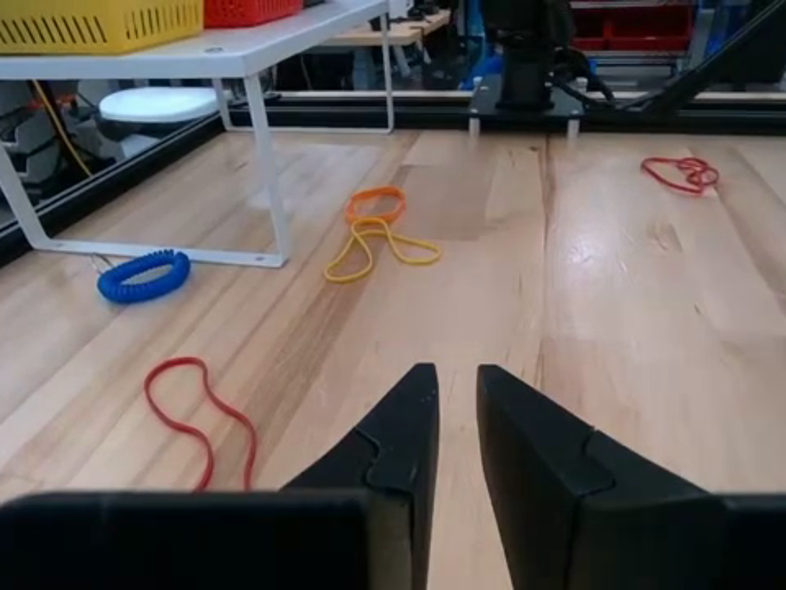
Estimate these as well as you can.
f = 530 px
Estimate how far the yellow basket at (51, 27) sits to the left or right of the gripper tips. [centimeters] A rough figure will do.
left: 21 centimeters
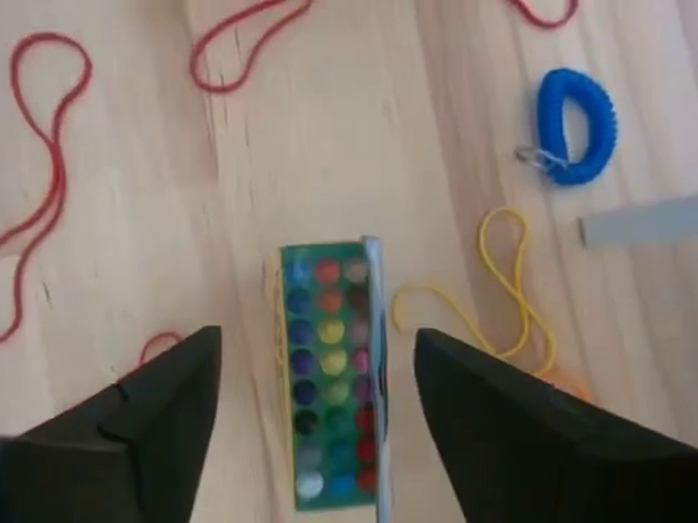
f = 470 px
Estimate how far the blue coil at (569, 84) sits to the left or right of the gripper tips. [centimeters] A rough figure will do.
right: 13 centimeters
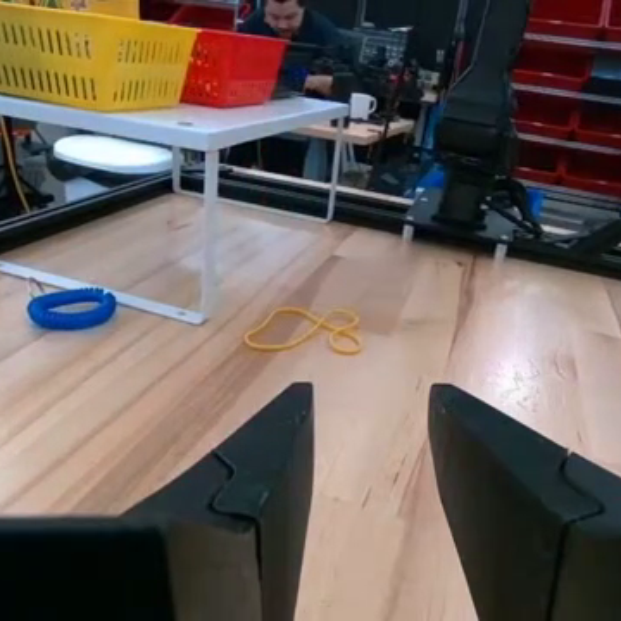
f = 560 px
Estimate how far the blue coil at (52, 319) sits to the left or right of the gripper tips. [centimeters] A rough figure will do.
left: 19 centimeters
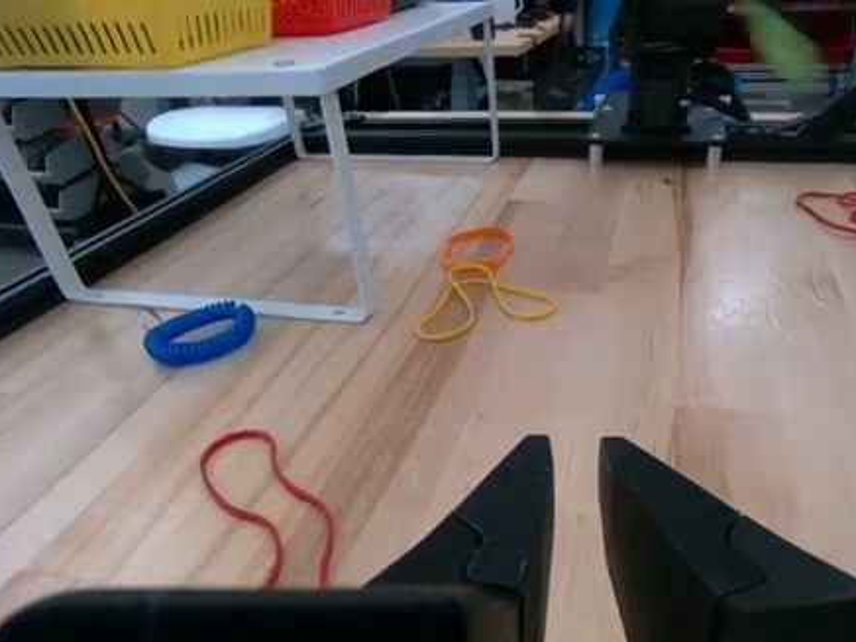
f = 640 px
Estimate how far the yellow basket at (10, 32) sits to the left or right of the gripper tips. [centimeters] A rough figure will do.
left: 26 centimeters
